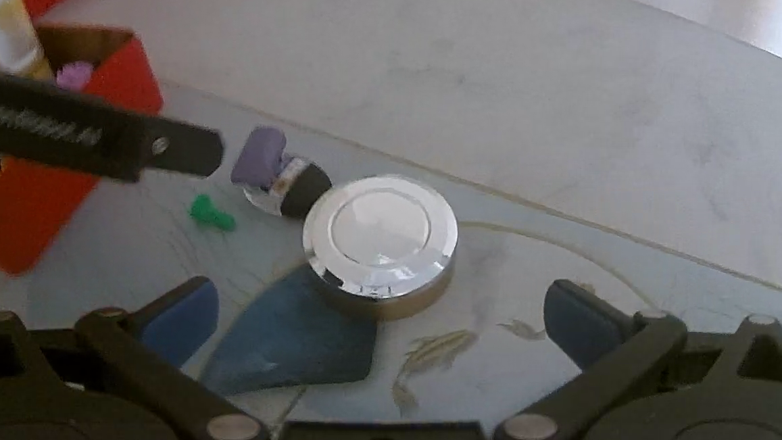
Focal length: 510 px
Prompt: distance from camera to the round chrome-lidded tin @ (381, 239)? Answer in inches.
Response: 9.5 inches.

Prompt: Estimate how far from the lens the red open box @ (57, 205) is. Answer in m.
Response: 0.274 meters.

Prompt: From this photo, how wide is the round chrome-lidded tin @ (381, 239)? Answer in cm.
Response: 7.6 centimeters.

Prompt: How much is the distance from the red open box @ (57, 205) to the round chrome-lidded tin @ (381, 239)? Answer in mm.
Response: 211 millimeters.

